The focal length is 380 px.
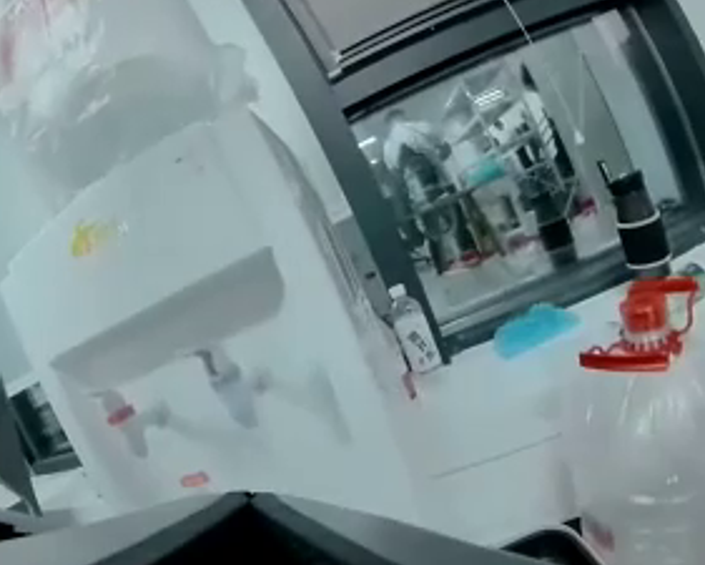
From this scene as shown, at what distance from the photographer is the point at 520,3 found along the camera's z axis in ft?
2.580

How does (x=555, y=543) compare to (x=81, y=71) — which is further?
(x=555, y=543)

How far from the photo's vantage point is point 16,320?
0.266 m

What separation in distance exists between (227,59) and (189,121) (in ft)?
0.305

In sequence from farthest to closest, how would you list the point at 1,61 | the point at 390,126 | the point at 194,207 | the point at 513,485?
1. the point at 390,126
2. the point at 513,485
3. the point at 1,61
4. the point at 194,207

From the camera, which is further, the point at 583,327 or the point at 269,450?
the point at 583,327

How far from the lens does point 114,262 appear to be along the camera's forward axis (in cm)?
25.0

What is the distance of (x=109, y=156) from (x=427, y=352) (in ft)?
2.135

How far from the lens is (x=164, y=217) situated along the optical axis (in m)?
0.245

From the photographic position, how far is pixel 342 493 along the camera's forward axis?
0.298m

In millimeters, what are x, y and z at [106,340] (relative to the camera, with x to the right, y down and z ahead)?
(-203, 47, 269)

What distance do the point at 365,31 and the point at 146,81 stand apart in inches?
29.64

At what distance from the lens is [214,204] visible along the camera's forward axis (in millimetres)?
244

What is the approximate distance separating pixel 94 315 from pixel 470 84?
1.072m

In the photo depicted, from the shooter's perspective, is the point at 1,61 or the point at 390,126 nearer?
the point at 1,61

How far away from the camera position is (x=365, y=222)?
2.755 ft

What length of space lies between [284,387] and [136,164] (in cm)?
20.8

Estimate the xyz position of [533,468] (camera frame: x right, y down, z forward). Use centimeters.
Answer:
(33.2, 31.6, 62.2)

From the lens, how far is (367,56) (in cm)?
81.7

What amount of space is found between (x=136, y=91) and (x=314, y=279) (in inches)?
10.41

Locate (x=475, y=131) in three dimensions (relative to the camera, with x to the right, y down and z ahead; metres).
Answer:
(0.348, -0.413, 1.039)

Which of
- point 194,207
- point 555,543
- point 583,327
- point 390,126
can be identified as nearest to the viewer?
point 194,207

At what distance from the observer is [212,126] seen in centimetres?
24.1
